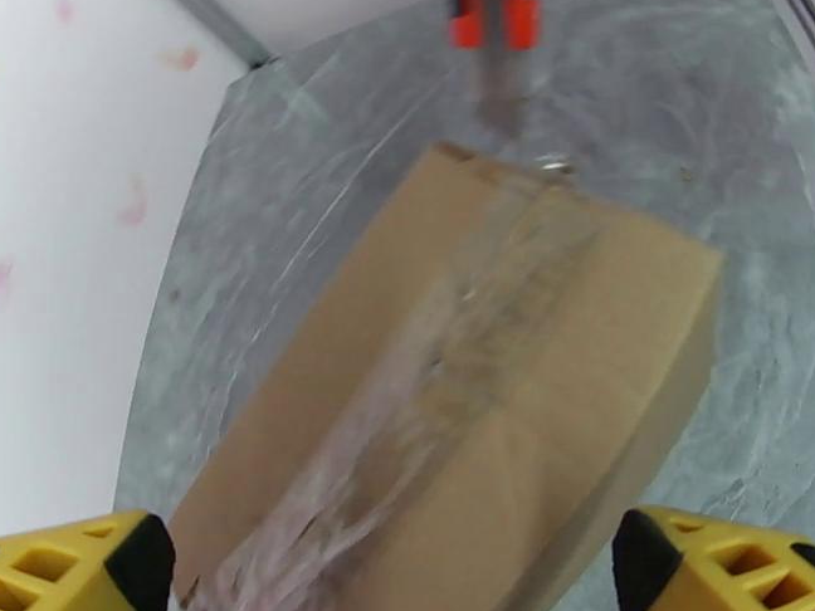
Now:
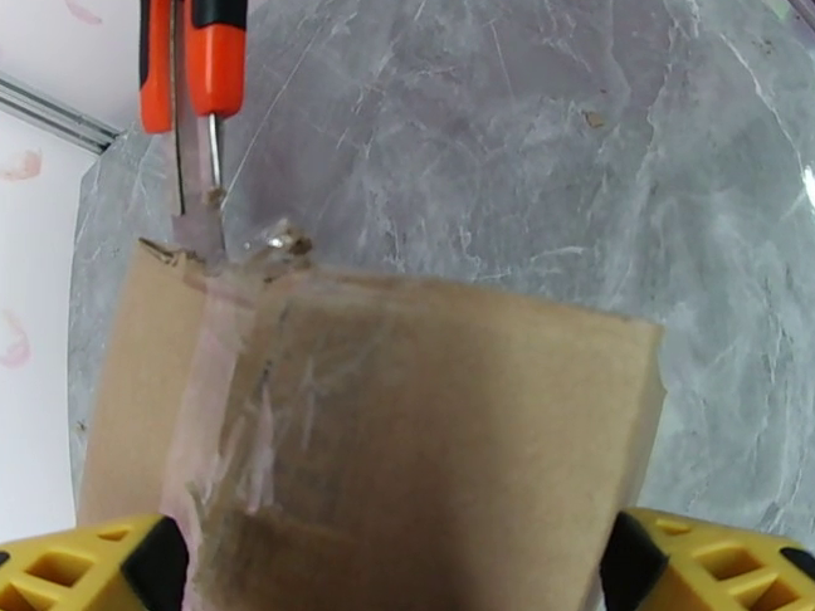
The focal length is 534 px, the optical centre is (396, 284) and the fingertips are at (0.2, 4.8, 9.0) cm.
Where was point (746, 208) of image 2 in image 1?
[773, 268]
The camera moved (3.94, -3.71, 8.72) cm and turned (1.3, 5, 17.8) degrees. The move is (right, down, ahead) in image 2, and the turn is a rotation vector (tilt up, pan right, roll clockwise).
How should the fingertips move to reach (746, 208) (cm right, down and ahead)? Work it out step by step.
In image 1: (773, 268)
Lens distortion: too large to triangulate
Estimated depth ≈ 19.6 cm
Right of the camera ≈ 15.7 cm
Down from the camera ≈ -3.4 cm
From the fingertips = (right, down, depth) - fingertips = (15.7, -3.4, 19.6) - (0.2, 4.8, 9.0) = (15.5, -8.2, 10.6) cm
Would closing now pinch that exact spot? no
